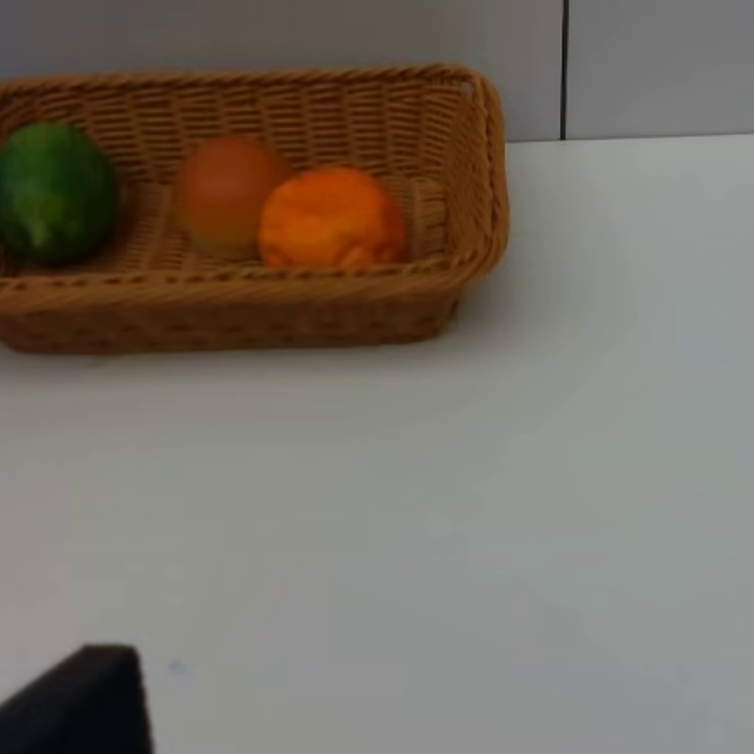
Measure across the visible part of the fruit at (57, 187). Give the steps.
Physical size ≈ 7.2 cm
Endpoints: (6, 248), (94, 144)
Size in pixels = √((94 − 6)² + (248 − 144)²) = 136 px
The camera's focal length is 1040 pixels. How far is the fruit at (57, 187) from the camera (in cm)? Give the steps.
Distance from the camera = focal length × physical size ÷ size in pixels = 1040 × 7.2 ÷ 136 = 55.1 cm
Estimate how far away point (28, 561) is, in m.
0.46
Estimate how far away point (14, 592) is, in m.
0.45
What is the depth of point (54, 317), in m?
0.50
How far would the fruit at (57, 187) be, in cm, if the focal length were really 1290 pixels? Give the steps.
Distance from the camera = focal length × physical size ÷ size in pixels = 1290 × 7.2 ÷ 136 = 68.3 cm
